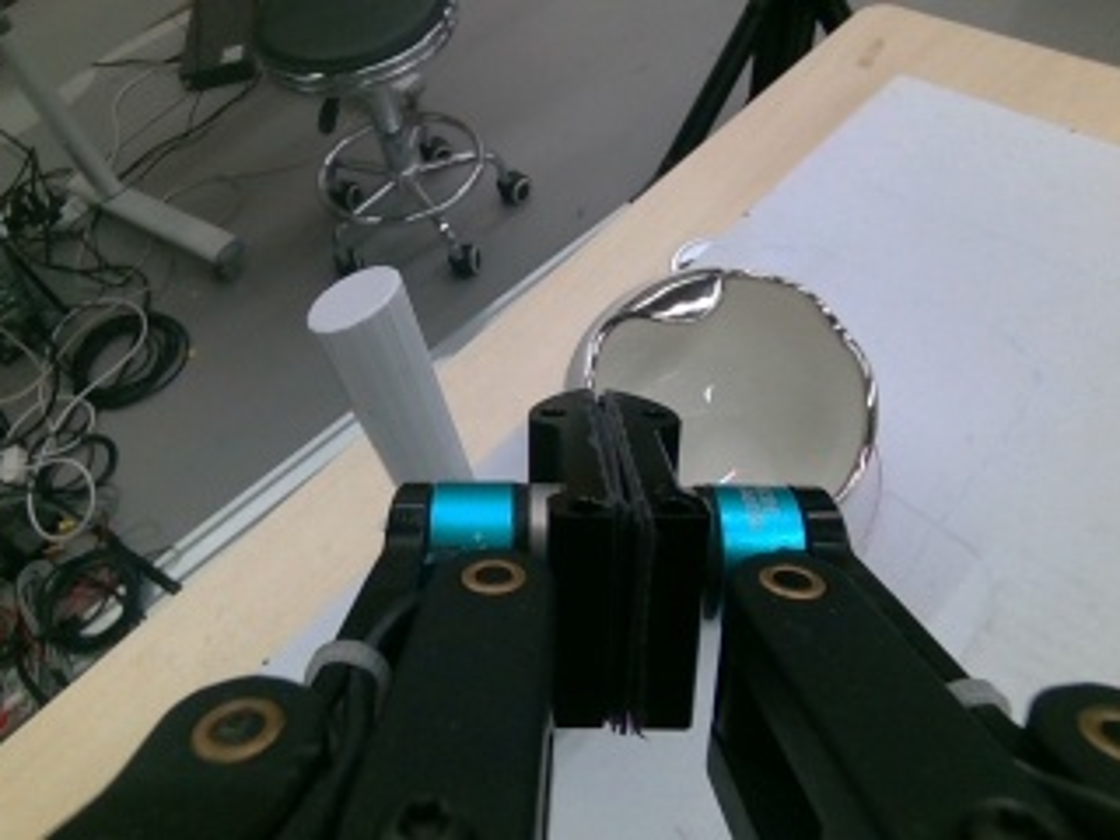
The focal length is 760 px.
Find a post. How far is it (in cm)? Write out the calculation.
Location: (386, 376)
Edge pixels: (350, 398), (432, 367)
Apparent size = sqrt((432 - 350)**2 + (398 - 367)**2) = 88 px
True size ~ 1.9 cm
Distance from the camera = focal length * true size / apparent size = 760 * 1.9 / 88 = 16.4 cm
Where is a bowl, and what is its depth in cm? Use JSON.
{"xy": [736, 376], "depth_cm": 37.4}
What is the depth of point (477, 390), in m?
0.478
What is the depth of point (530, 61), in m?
1.802
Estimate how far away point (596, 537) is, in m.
0.085
